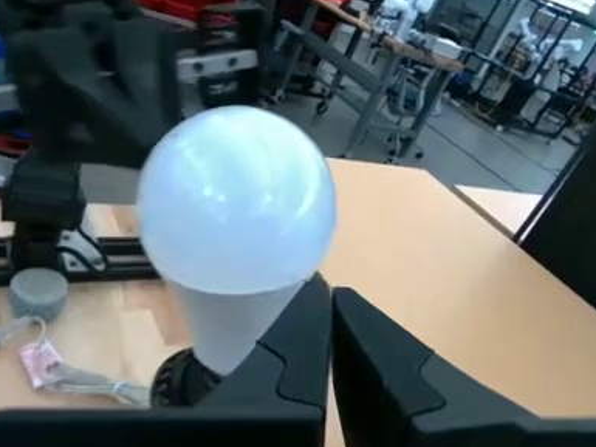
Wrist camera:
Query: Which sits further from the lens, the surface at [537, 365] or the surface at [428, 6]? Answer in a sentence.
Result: The surface at [428, 6] is deeper.
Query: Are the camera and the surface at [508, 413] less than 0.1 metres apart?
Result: yes
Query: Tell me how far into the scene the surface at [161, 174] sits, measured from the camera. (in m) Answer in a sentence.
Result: It's 0.131 metres away.
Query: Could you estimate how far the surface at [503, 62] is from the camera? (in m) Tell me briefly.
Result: 6.060 metres or so.
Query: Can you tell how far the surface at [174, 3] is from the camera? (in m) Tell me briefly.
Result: Around 3.152 metres.
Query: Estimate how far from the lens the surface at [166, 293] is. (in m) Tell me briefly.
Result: 0.700 metres or so.
